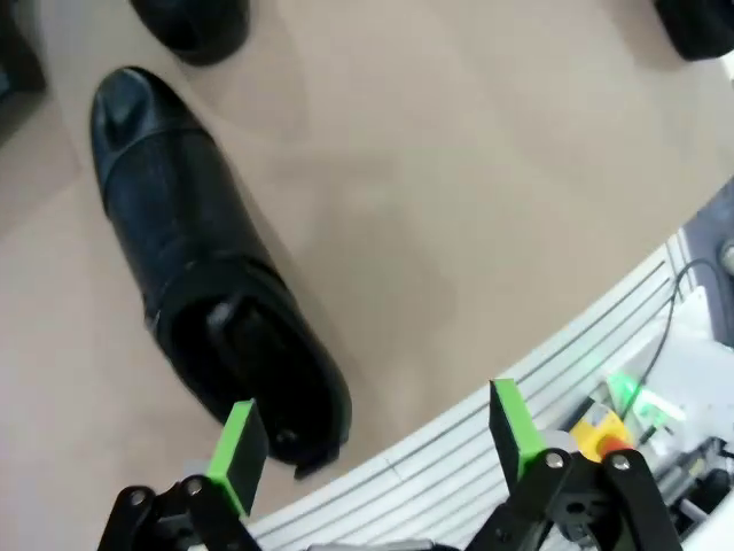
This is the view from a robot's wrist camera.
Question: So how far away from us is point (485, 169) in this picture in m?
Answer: 0.290m

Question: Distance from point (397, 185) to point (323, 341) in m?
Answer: 0.119m

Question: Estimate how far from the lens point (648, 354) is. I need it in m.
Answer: 0.501m

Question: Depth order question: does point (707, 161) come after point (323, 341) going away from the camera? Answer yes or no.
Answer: yes

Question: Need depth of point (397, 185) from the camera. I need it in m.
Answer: 0.281m

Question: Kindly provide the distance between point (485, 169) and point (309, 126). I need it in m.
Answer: 0.130m

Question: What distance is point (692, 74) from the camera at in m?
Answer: 0.319m

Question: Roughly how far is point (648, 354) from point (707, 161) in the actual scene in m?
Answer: 0.291m

